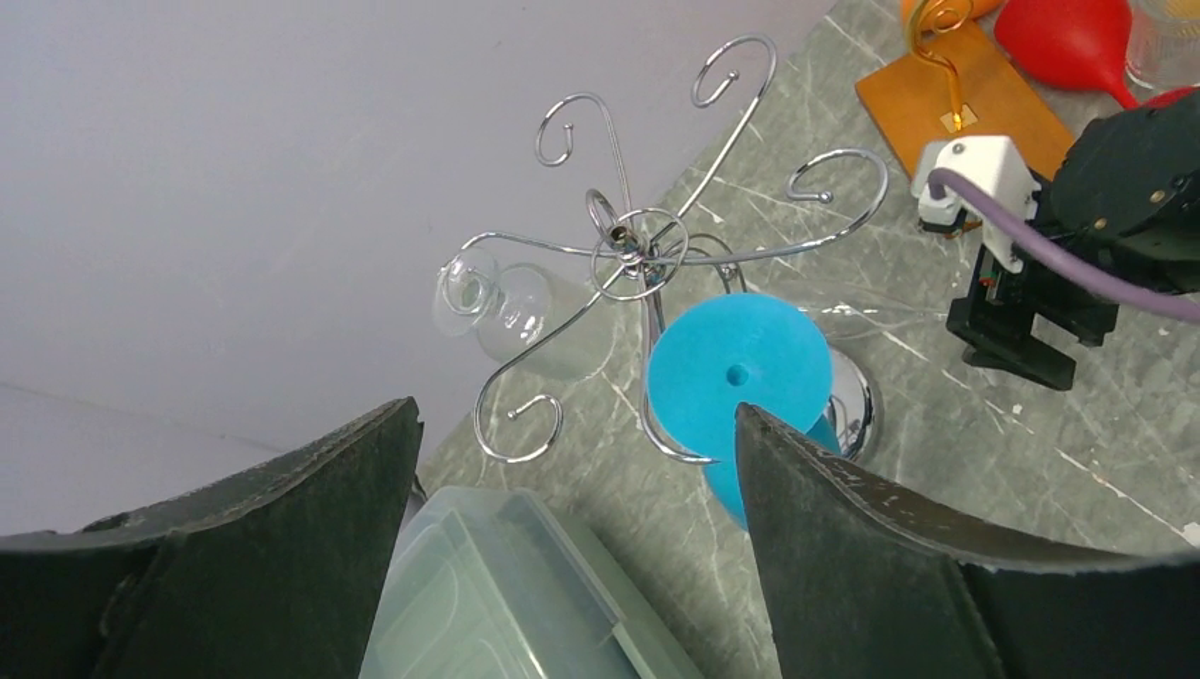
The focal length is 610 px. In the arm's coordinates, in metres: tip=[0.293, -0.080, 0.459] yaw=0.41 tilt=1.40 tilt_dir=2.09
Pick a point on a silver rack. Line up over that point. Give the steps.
Silver rack: pixel (647, 258)
Spot straight below the gripper: (885, 590)
Gap right in the picture ≈ -0.038 m
Gap up in the picture ≈ 0.134 m
Picture right, in the arm's axes = (cos(yaw), sin(yaw)) = (cos(0.41), sin(0.41)) = (0.917, 0.399)
Picture up, in the arm's axes = (-sin(yaw), cos(yaw)) = (-0.399, 0.917)
Move = gap right × picture right + gap up × picture up = -0.038 × (0.917, 0.399) + 0.134 × (-0.399, 0.917) = (-0.088, 0.108) m
New position = tip + move = (0.293, -0.080) + (-0.088, 0.108) = (0.205, 0.028) m
Distance to move = √((-0.088)² + 0.108²) = 0.139 m
Lined up before moving (within 0.02 m)? 0.139 ≥ 0.02, so no
